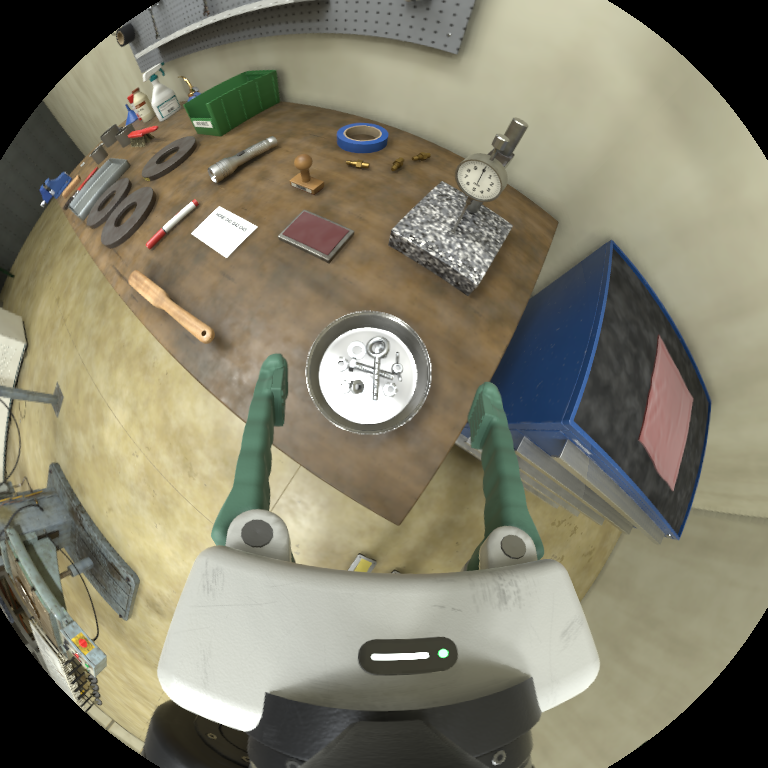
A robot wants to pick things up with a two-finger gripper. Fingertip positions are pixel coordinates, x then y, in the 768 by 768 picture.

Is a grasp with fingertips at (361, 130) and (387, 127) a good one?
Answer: No

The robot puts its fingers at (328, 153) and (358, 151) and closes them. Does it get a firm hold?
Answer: No

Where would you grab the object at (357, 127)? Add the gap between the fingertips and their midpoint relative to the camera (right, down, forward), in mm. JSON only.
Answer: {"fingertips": [[367, 138], [395, 136]], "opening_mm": 67, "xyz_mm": [-6, -555, 422]}

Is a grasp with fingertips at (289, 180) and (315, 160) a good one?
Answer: Yes

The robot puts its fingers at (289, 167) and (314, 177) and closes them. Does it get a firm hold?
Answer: Yes

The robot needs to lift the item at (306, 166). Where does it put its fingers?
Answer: [[289, 171], [318, 164]]

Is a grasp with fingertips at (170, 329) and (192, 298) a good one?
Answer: Yes

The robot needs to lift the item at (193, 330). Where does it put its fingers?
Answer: [[163, 319], [179, 294]]

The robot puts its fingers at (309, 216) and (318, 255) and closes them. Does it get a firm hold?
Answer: No

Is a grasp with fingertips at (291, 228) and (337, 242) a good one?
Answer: No

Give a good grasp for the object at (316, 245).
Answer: [[298, 255], [332, 218]]

